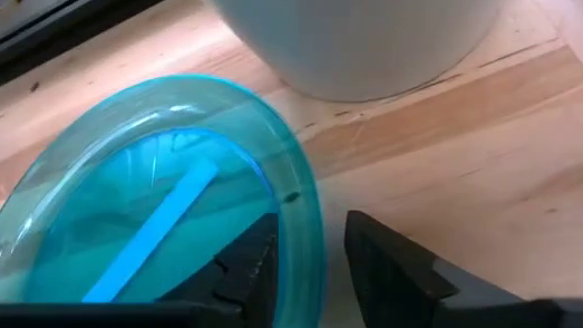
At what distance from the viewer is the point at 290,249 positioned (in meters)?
0.12

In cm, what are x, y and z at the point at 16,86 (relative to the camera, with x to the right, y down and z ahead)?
(-18.3, -5.1, 23.7)

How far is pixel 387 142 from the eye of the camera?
0.12 meters

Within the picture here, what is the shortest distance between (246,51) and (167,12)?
6.9 cm

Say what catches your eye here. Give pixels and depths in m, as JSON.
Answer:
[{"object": "plate", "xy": [190, 238], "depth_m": 0.137}]

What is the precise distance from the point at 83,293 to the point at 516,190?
0.522 feet

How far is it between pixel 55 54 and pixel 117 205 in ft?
0.44

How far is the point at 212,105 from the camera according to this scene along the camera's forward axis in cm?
16.0

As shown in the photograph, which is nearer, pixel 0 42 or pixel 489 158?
pixel 489 158

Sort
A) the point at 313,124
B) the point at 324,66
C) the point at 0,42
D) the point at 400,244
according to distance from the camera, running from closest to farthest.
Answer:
the point at 400,244 → the point at 324,66 → the point at 313,124 → the point at 0,42

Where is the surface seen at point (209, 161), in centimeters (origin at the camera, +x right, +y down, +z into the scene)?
(-3.4, -0.1, 14.8)

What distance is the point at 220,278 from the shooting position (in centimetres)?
6.6

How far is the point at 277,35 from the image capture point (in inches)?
3.77

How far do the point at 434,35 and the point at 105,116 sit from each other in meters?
0.16

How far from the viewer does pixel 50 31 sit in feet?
0.71

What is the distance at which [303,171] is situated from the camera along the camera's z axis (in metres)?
0.13

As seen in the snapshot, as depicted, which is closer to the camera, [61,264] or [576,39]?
[576,39]

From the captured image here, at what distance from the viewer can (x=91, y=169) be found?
0.17 metres
